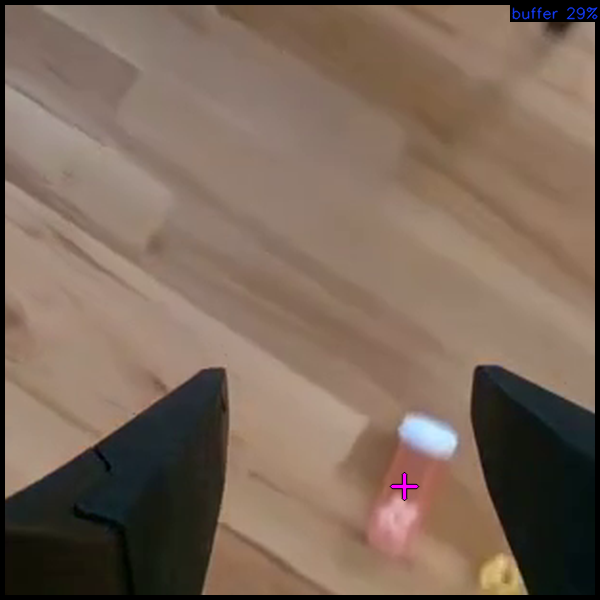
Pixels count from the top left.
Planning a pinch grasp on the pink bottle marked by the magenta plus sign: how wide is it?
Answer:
about 2.5 centimeters
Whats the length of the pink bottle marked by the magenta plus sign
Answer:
about 7.4 centimeters
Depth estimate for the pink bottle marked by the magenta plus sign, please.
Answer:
about 31.2 centimeters
